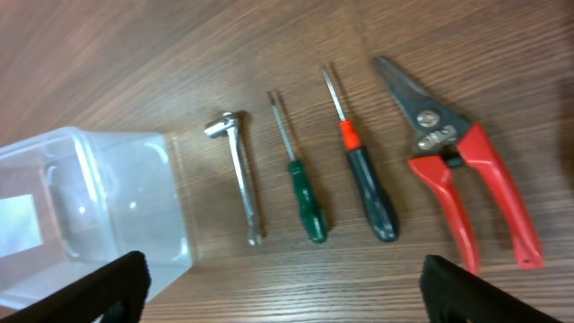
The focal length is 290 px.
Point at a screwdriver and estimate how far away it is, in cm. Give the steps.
Location: (379, 207)
Endpoints: (327, 67), (391, 242)
Apparent size = √((391 - 327)² + (242 - 67)²) = 186 px
Physical size ≈ 14.5 cm
Distance = focal length × physical size / apparent size = 290 × 14.5 / 186 = 22.6 cm
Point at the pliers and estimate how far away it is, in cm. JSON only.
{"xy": [453, 144], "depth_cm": 19.7}
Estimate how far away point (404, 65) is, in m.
0.212
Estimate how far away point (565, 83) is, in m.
0.175
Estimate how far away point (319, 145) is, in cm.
25.0
